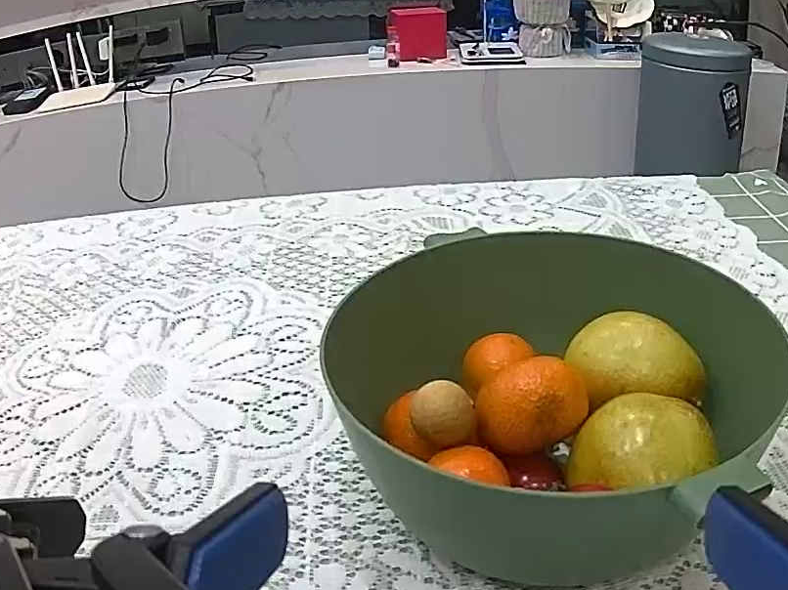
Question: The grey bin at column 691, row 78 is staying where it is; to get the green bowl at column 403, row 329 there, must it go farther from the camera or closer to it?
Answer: farther

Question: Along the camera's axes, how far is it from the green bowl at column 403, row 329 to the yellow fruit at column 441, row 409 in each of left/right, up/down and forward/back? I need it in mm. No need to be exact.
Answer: right: 23, down: 32 and back: 64

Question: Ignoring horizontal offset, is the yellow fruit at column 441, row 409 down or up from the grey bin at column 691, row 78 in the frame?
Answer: down

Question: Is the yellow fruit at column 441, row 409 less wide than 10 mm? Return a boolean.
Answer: False

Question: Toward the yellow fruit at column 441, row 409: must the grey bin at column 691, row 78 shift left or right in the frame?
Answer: left

